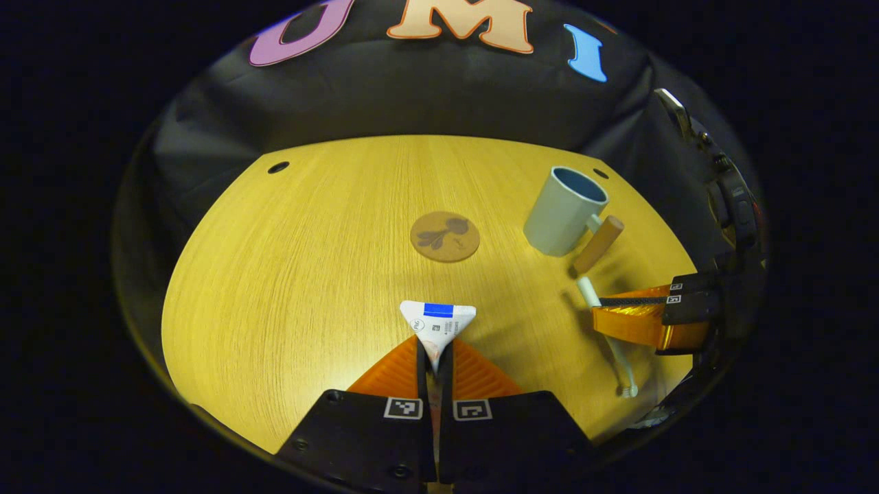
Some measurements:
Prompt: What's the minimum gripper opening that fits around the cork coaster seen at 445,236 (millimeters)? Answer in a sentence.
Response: The width of the cork coaster seen at 445,236 is 87 millimeters.

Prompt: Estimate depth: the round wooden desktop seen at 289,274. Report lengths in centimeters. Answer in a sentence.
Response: Seen from the camera, the round wooden desktop seen at 289,274 lies at a depth of 21.5 centimeters.

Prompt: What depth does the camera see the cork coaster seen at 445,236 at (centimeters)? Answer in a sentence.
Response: From the viewpoint of this photo, the cork coaster seen at 445,236 is 27.2 centimeters away.

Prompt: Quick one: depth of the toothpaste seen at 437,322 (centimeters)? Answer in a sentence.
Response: In camera coordinates, the toothpaste seen at 437,322 has a depth of 12.9 centimeters.

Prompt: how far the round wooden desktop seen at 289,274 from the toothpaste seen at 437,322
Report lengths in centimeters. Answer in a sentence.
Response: The Euclidean distance from the round wooden desktop seen at 289,274 to the toothpaste seen at 437,322 measures 19.7 centimeters.

